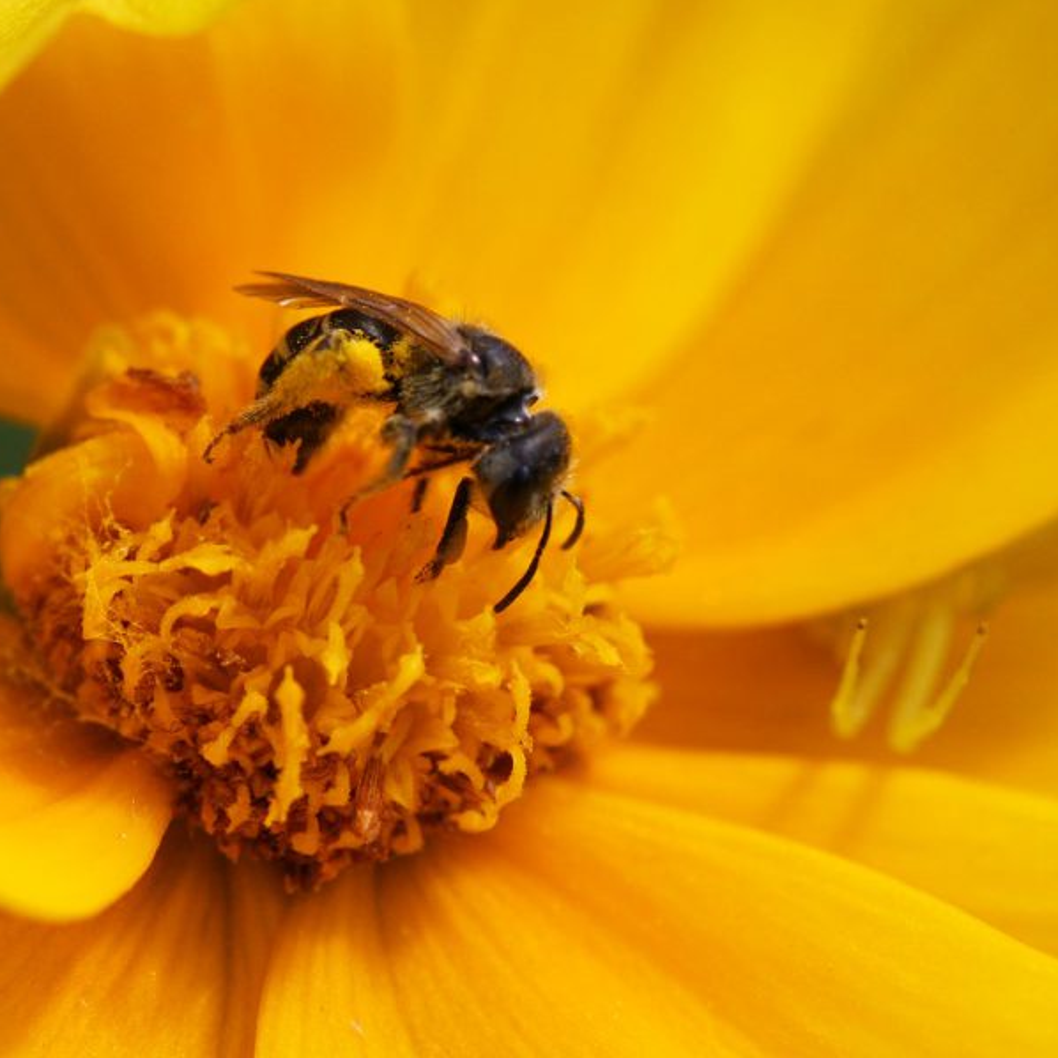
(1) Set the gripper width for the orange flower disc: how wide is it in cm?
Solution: 1.2 centimetres
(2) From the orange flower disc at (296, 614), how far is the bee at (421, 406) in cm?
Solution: 0.5 centimetres
